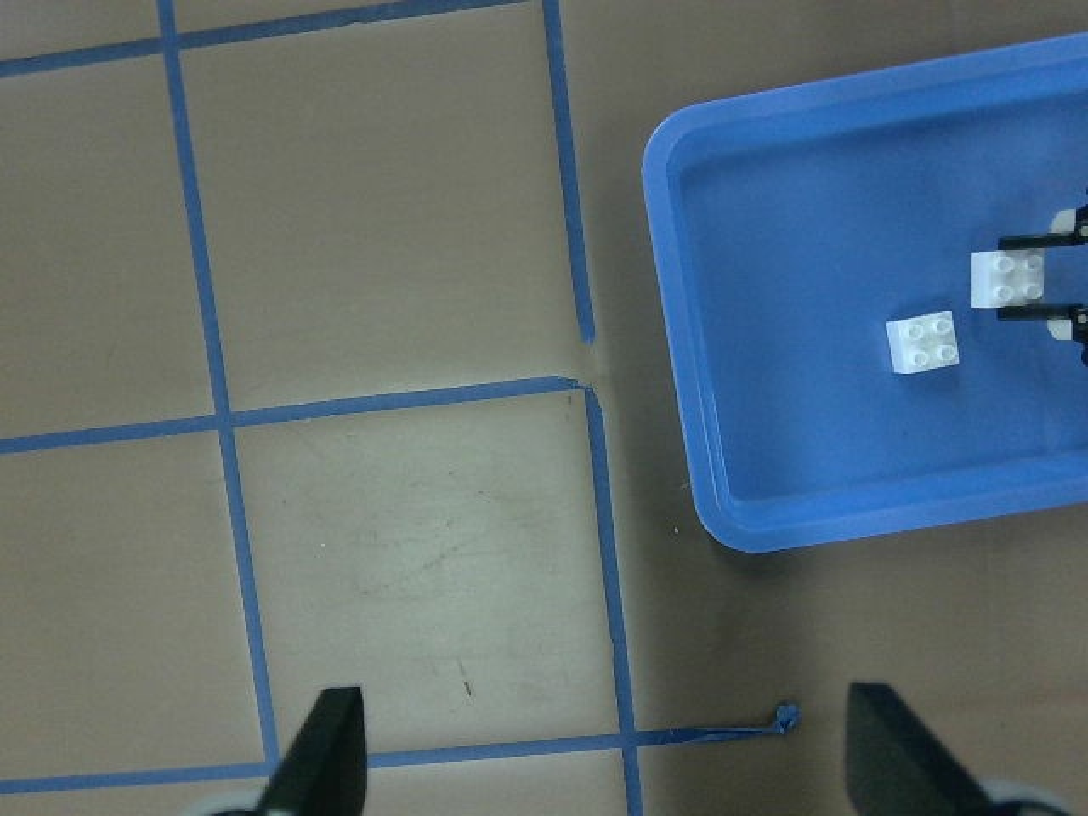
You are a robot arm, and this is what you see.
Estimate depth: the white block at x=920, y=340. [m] 0.467 metres
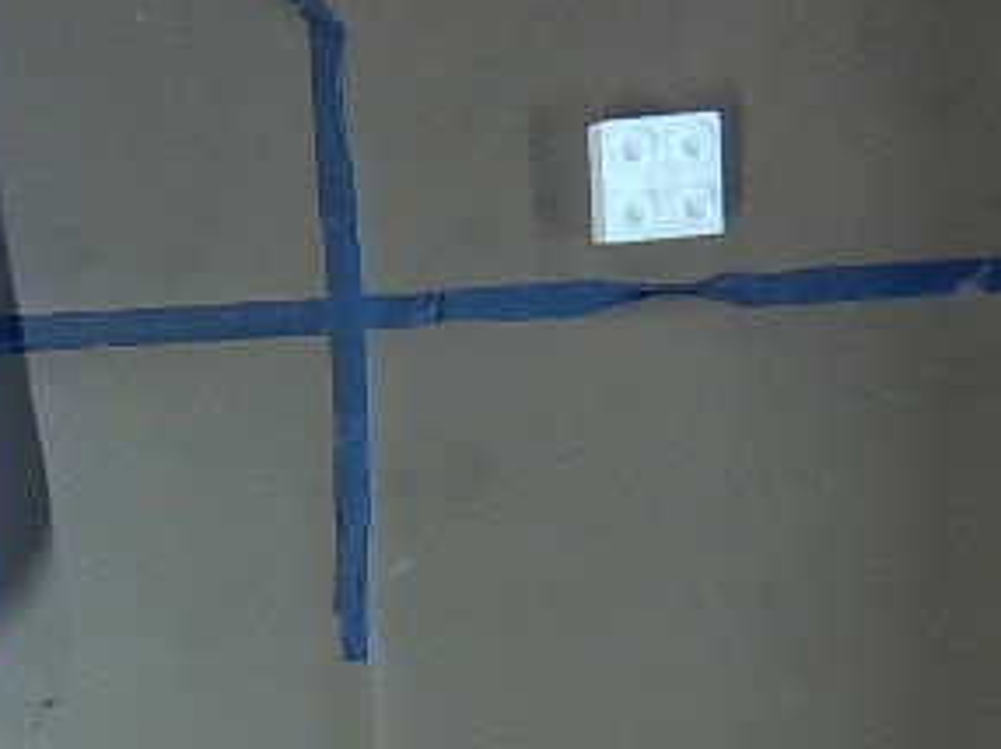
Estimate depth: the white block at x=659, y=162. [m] 0.432 metres
